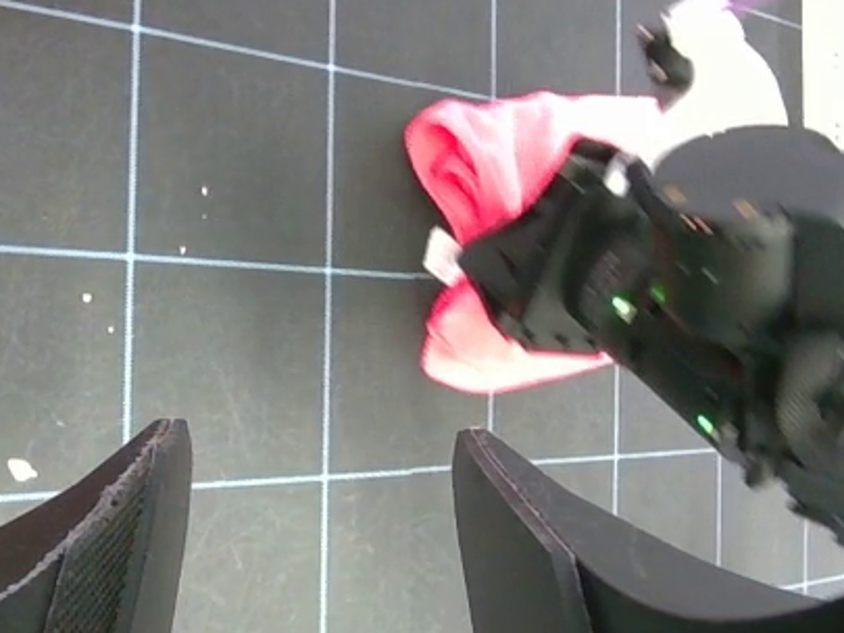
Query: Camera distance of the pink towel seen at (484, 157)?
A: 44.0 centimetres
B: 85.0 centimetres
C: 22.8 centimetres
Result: A
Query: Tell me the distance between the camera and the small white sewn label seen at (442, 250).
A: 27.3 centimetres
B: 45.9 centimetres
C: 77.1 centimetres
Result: B
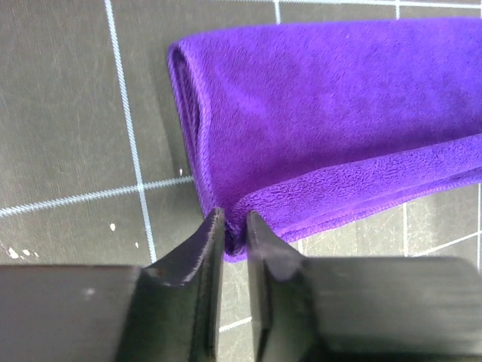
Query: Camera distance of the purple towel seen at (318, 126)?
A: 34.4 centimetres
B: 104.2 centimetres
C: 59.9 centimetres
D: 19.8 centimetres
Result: D
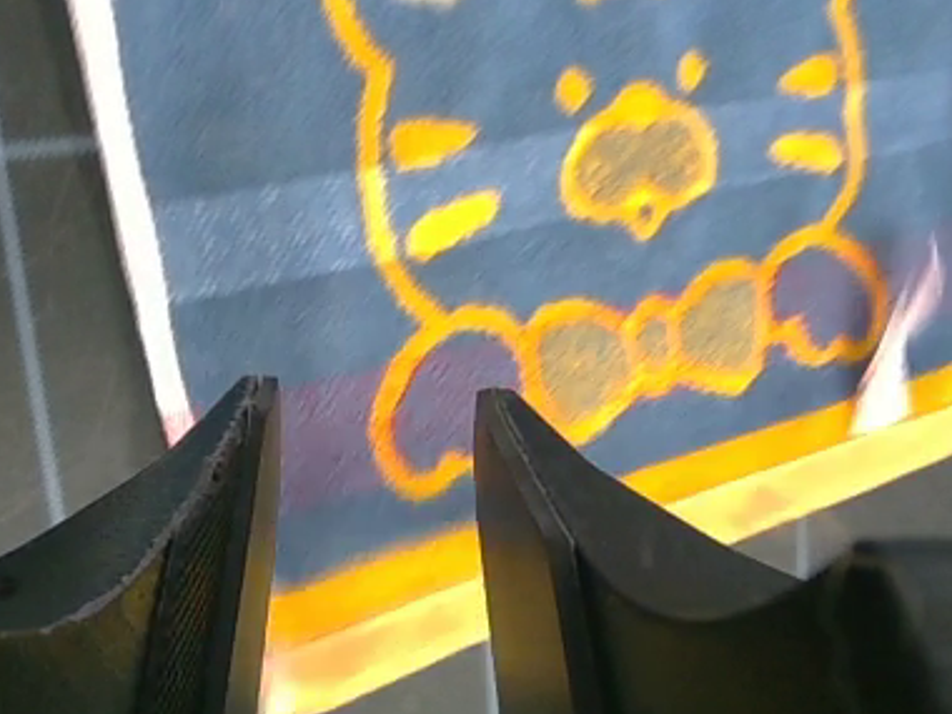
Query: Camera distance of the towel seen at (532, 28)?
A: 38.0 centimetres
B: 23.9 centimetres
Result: B
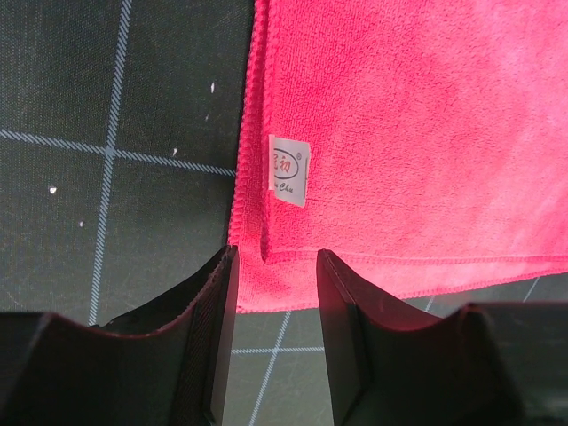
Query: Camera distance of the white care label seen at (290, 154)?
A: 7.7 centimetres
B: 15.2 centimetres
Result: B
